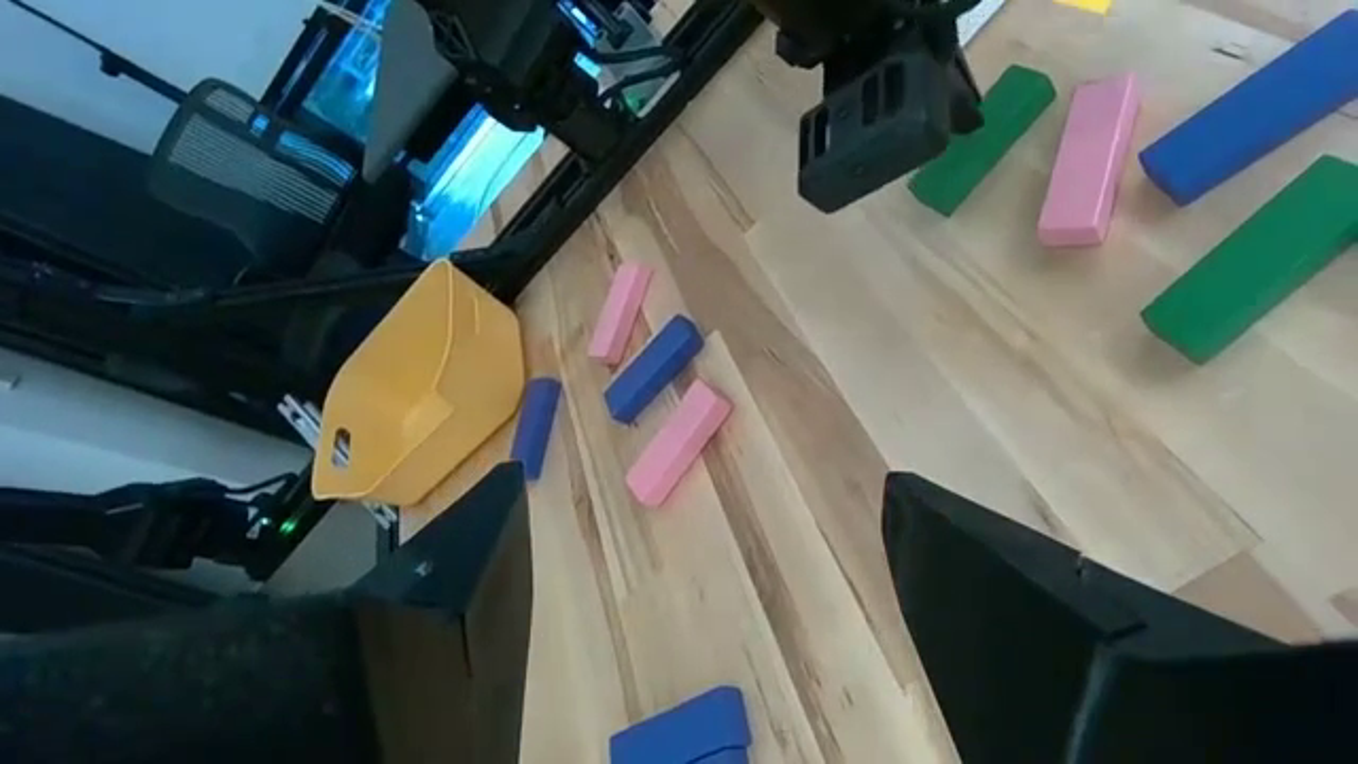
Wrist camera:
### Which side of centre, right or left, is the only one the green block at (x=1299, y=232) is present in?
right

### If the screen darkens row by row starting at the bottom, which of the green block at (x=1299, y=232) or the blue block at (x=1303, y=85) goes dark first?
the green block

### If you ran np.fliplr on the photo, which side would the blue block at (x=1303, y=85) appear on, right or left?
left

